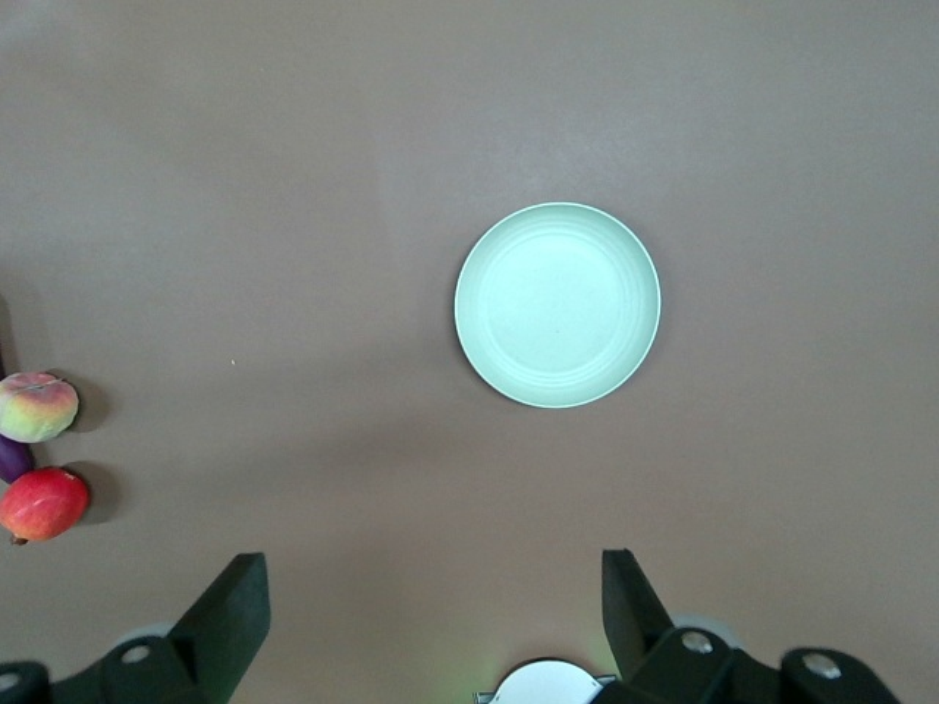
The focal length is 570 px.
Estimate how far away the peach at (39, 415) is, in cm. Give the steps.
Actual span ≈ 7.6 cm
Edge pixels: (39, 373), (39, 442)
Span in the image = 442 - 373 = 69 px
Depth = focal length × actual span / span in the image = 570 × 7.6 / 69 = 62.8 cm
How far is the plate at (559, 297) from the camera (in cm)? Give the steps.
Actual span ≈ 22.4 cm
Edge pixels: (557, 203), (557, 407)
Span in the image = 407 - 203 = 204 px
Depth = focal length × actual span / span in the image = 570 × 22.4 / 204 = 62.6 cm
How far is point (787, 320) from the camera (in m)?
0.643
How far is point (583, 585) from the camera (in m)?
0.705
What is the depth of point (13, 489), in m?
0.618
